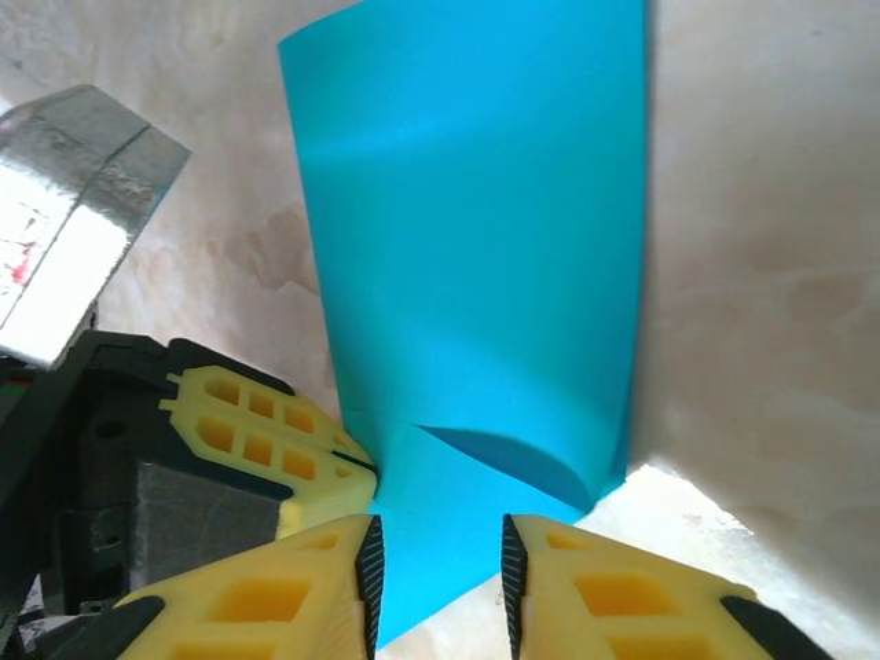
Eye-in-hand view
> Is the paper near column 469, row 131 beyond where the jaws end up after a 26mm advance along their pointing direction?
Yes
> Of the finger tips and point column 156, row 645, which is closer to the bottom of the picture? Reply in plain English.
Point column 156, row 645 is closer to the bottom edge than the finger tips.
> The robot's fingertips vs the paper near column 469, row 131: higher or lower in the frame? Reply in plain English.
In the frame, the robot's fingertips appear lower than the paper near column 469, row 131.
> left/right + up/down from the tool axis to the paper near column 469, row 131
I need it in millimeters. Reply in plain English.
Aiming the tool tip at the paper near column 469, row 131 without moving forward requires 6mm to the right and 61mm up.
